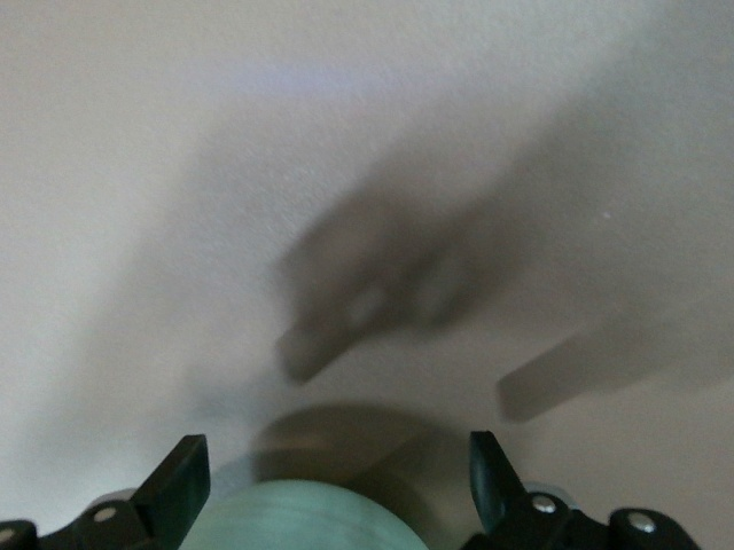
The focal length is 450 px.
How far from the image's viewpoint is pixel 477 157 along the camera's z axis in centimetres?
12.6

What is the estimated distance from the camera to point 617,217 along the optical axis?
0.410 feet

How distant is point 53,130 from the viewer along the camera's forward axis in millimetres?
151

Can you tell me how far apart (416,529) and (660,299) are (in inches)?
5.66

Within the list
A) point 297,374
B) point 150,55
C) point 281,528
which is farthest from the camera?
point 297,374

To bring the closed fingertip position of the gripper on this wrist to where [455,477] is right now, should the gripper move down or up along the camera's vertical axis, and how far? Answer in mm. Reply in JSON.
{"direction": "down", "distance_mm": 23}

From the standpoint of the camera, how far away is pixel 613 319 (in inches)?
5.44

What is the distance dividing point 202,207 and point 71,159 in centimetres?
5.1

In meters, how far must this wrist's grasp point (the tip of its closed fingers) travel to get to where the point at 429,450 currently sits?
0.039

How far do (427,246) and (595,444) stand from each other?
0.317 feet

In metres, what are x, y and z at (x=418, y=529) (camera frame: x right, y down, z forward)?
(0.022, 0.115, 0.200)

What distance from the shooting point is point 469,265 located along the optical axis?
141mm

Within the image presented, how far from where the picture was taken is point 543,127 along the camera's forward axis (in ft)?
0.392

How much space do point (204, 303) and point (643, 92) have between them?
0.511 feet

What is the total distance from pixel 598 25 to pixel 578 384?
0.356ft

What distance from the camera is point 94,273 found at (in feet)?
0.576

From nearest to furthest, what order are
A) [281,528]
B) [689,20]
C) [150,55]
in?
[689,20], [150,55], [281,528]

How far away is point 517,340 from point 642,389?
0.044 meters

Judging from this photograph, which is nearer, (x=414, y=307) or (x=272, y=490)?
(x=414, y=307)

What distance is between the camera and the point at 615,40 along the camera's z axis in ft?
0.353

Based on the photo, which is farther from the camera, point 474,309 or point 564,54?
point 474,309

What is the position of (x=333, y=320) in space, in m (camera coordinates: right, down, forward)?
(-0.013, 0.016, 0.161)

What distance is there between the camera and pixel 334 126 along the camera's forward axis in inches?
5.15

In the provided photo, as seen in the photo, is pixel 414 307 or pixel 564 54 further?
pixel 414 307

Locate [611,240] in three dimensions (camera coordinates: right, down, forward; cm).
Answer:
(7.0, -1.1, 12.8)

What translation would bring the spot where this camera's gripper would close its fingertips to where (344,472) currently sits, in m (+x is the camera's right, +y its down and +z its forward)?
(0.000, 0.026, 0.030)

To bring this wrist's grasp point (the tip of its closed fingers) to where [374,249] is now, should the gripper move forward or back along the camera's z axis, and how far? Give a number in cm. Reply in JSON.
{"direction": "back", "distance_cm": 1.8}
